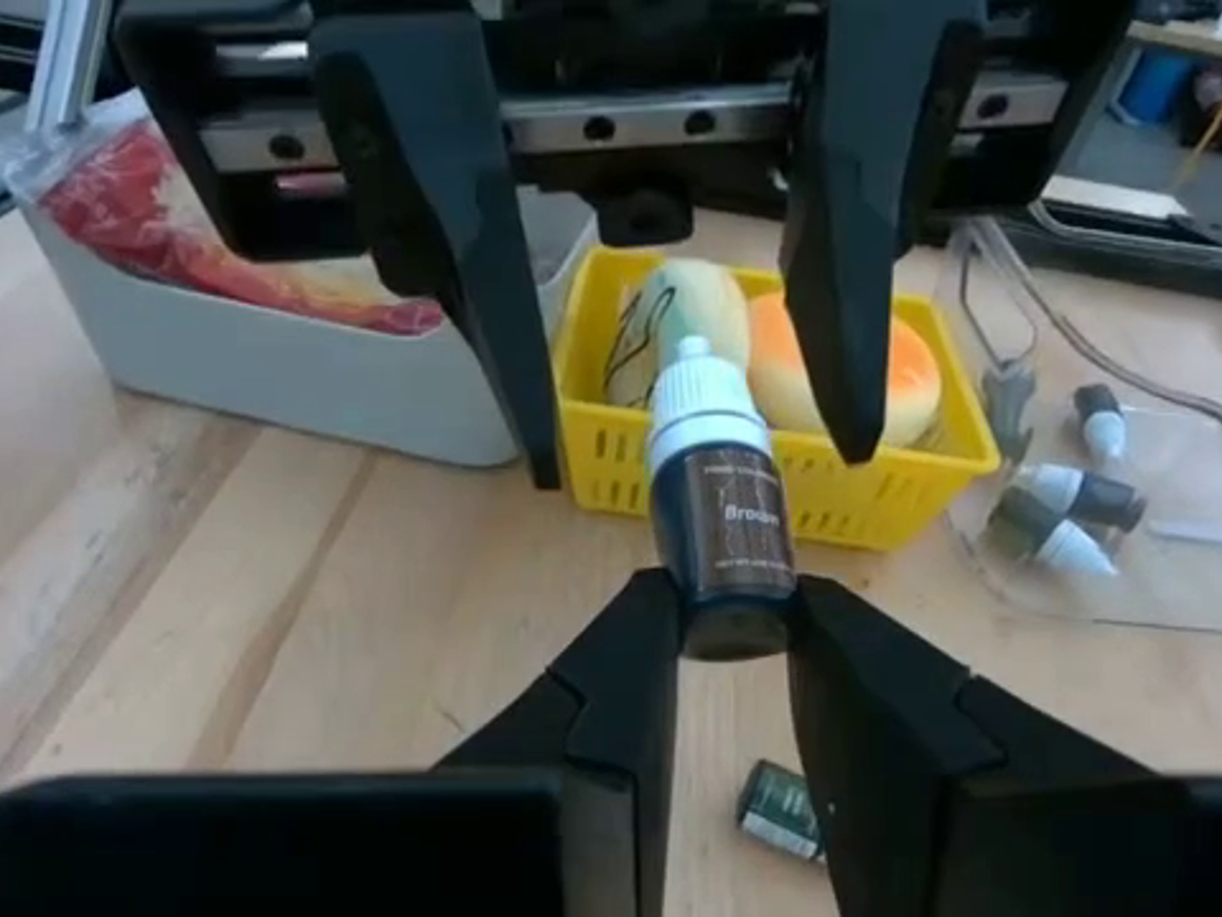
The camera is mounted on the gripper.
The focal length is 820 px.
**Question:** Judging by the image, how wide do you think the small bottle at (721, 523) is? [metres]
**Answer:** Just about 0.017m.

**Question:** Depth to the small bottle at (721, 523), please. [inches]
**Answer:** Close to 3.9in.

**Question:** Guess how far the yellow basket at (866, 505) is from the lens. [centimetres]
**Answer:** I'd say 29.2cm.

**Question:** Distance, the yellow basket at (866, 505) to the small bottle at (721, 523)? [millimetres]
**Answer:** Around 204mm.

